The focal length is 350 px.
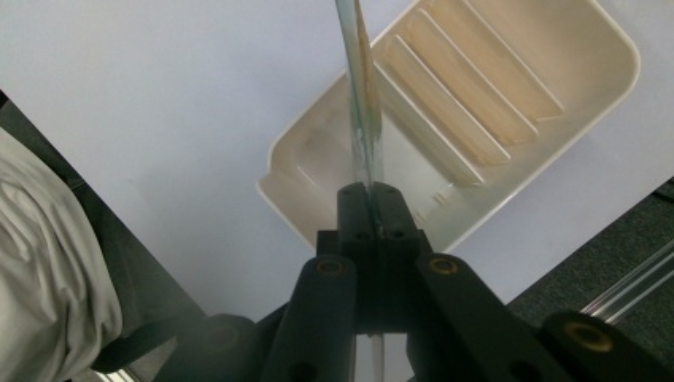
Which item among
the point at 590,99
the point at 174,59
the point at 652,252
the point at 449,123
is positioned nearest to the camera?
the point at 590,99

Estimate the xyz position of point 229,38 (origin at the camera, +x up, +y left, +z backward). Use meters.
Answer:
(0.140, 0.099, -0.319)

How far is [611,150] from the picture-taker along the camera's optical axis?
0.304 meters

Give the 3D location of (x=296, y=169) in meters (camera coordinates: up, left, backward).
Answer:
(0.020, 0.037, -0.323)

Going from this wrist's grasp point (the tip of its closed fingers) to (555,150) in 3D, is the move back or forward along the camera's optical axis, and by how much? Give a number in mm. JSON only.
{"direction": "forward", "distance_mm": 111}

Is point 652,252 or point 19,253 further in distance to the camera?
point 652,252

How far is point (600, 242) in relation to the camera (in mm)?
1027

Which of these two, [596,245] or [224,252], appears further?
[596,245]

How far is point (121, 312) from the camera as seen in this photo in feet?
1.588

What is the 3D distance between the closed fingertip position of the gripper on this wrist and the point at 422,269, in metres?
0.043

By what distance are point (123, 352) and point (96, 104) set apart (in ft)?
1.350

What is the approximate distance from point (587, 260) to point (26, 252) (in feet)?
4.243

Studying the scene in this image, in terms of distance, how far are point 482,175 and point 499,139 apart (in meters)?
0.034

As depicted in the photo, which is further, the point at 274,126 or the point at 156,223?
the point at 156,223

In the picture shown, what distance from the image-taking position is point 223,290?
1.152 ft

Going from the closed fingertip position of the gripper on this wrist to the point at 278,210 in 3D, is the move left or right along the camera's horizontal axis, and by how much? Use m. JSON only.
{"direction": "left", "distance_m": 0.049}

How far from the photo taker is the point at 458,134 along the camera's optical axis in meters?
0.292

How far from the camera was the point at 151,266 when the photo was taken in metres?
0.462

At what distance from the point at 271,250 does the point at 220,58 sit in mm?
189

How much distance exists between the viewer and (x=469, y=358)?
50mm

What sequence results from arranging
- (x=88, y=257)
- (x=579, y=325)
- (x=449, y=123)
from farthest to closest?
(x=88, y=257), (x=449, y=123), (x=579, y=325)

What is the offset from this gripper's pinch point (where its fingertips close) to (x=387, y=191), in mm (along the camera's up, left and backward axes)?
(6, -8, -5)

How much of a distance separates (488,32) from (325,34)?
0.139m

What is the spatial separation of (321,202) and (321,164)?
0.117ft

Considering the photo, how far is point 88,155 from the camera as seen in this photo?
1.131 ft

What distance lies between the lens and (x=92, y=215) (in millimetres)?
469

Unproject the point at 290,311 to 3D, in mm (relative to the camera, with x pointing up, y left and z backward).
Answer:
(-21, 8, -61)
